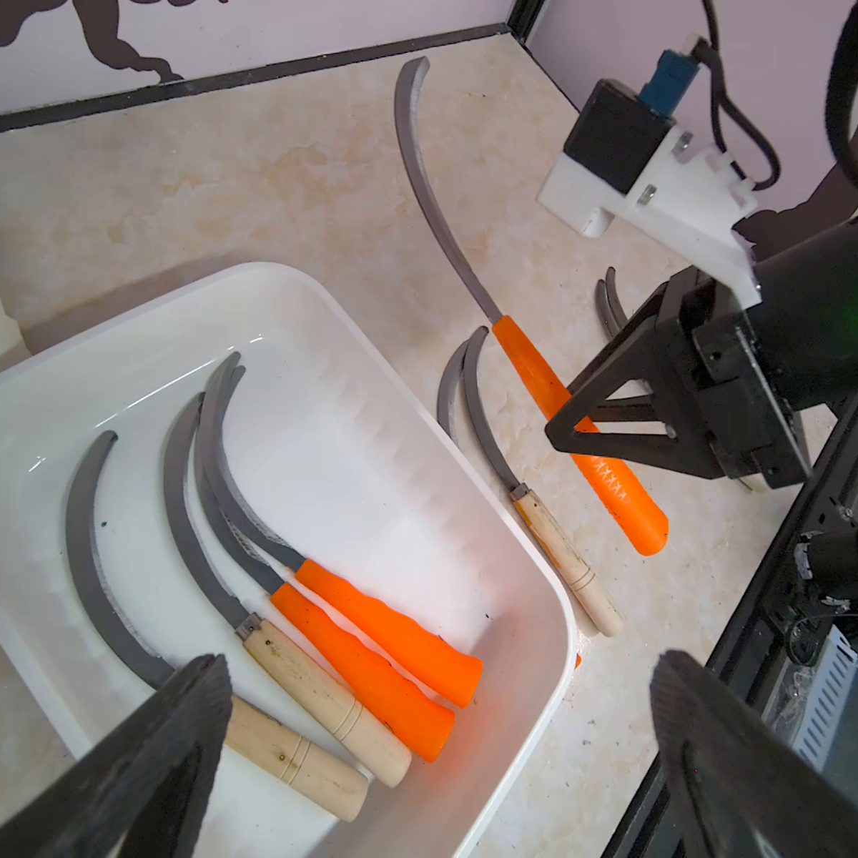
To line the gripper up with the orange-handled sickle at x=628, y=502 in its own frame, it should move 10.0 centimetres to the right and 6.4 centimetres down.
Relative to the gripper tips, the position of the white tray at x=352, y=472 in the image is higher.
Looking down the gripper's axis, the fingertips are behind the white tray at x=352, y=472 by 25.6 centimetres.
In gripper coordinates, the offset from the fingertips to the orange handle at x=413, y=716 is 1.4 centimetres to the left, 21.5 centimetres down and 12.9 centimetres forward.
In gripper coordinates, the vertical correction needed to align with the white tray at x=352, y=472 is 12.4 centimetres down.
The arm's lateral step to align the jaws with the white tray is 6.5 centimetres to the left.
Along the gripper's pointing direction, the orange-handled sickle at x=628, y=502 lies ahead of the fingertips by 14.0 centimetres.
